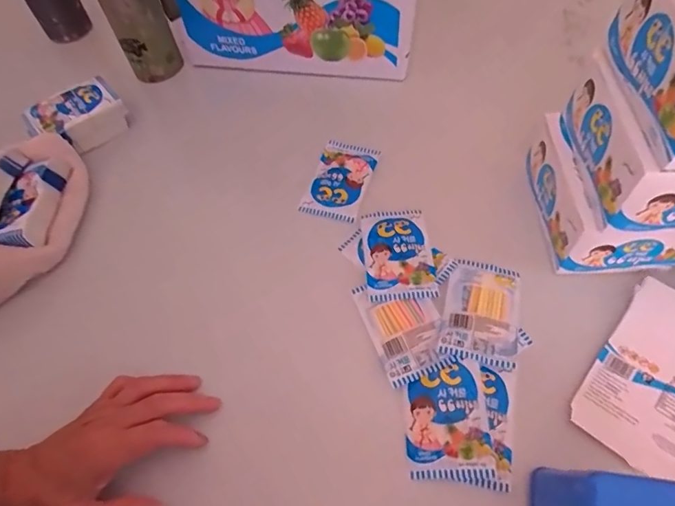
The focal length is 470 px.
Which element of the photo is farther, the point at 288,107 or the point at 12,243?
the point at 288,107

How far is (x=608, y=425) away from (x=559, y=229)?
167 millimetres

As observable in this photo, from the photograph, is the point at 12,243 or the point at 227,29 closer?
the point at 12,243

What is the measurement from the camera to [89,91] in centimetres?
54.2

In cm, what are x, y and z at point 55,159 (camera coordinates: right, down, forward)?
(-30.6, -10.2, 49.9)

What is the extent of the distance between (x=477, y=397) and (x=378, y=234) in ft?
0.585

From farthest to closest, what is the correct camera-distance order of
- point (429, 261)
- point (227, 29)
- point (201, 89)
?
point (201, 89) → point (227, 29) → point (429, 261)

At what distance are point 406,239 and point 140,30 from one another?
1.334 ft

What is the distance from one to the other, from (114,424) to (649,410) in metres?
0.419

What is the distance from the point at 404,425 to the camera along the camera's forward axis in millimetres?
381

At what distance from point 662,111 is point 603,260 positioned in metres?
0.150

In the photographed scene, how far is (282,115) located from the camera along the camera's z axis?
0.674 metres

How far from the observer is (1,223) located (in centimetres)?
45.7

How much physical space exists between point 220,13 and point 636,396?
576 millimetres

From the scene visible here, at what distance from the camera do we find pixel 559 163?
43.3 centimetres

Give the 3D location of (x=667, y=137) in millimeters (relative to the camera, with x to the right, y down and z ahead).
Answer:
(214, -75, 308)

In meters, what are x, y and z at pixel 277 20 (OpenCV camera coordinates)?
(-0.071, -0.275, 0.549)

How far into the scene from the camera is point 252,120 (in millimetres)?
685

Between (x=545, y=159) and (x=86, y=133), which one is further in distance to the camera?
(x=86, y=133)

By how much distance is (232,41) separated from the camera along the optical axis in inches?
23.09

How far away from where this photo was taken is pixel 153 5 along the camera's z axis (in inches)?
21.92

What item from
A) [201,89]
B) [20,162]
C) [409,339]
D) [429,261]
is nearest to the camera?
[409,339]

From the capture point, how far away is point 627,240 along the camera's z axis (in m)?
0.394
